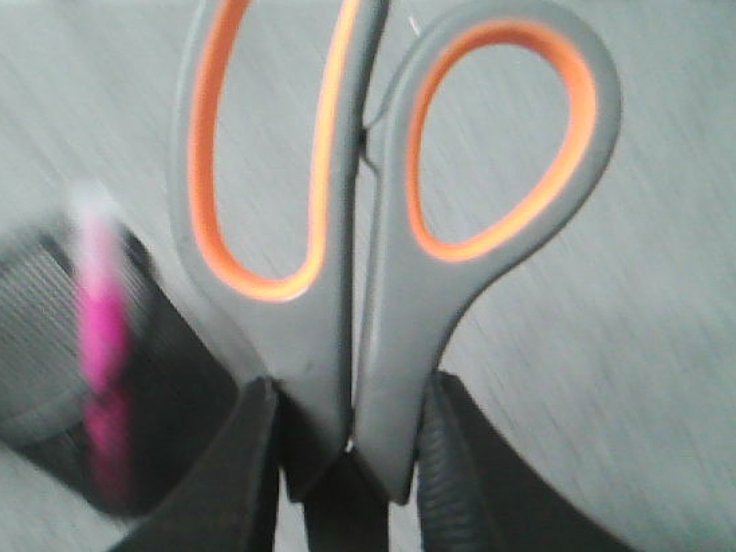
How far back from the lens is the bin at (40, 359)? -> Close to 252 mm.
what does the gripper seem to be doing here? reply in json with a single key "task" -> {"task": "holding scissors near a dark container, maybe picking them up or putting them away"}
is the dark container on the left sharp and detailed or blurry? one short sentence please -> it looks blurry and out of focus.
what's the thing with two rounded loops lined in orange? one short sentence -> it's a pair of scissors.
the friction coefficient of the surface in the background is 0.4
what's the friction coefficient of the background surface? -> it's 0.4
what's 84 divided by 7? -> 12
